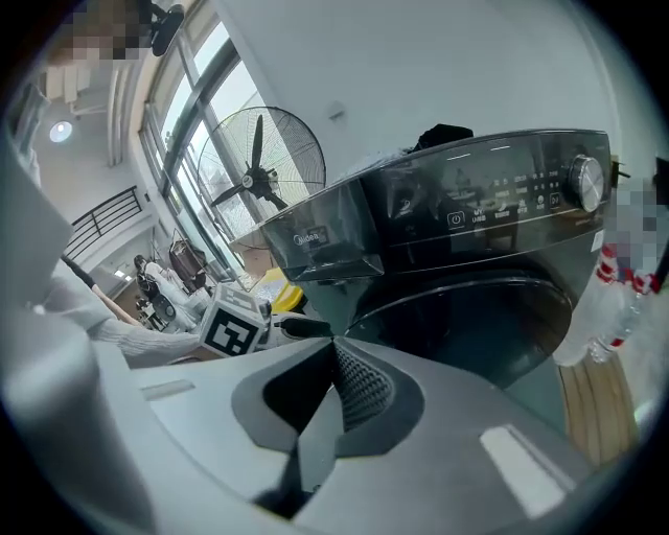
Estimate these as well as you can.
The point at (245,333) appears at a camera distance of 16.6cm.
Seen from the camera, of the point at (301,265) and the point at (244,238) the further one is the point at (244,238).
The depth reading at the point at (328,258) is 22.6cm.
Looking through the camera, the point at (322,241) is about 21.4cm away.
